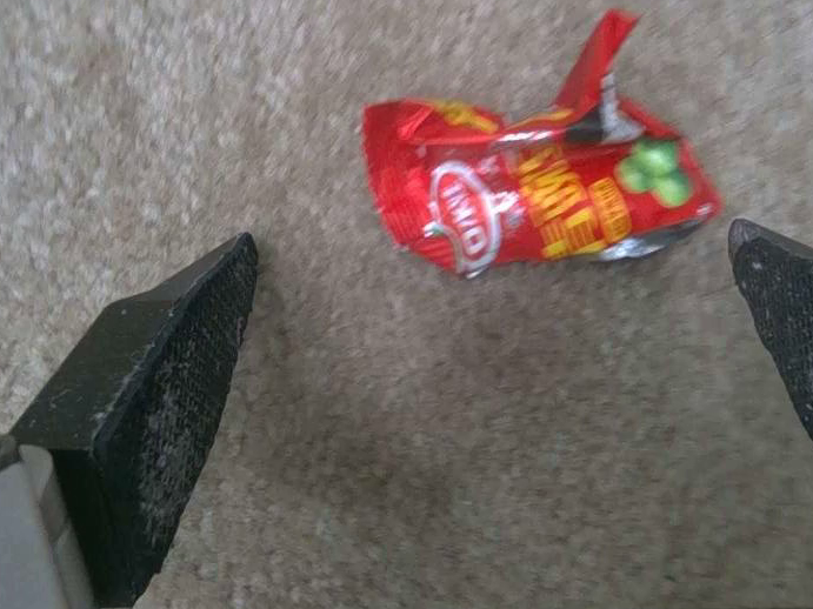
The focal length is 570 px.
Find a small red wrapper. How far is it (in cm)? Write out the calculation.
Location: (594, 179)
Edge pixels: (386, 228), (659, 120)
Apparent span = sqrt((659 - 386)**2 + (228 - 120)**2) = 294 px
Real span ~ 6.4 cm
Depth = focal length * real span / apparent span = 570 * 6.4 / 294 = 12.4 cm
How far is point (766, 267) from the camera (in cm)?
11.0
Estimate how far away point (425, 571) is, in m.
0.120
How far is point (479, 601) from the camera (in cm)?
12.0
